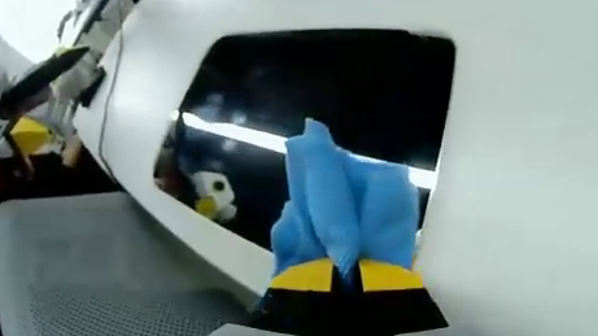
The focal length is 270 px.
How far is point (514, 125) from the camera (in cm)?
12.9
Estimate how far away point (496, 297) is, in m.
0.10
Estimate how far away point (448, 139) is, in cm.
13.9
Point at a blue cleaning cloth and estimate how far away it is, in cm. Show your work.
Position in the image: (352, 209)
Edge pixels: (290, 196), (418, 216)
Span in pixels = sqrt((418 - 290)**2 + (216 - 196)**2) = 130 px
Physical span ~ 6.0 cm
Distance = focal length * physical span / span in pixels = 270 * 6.0 / 130 = 12.5 cm
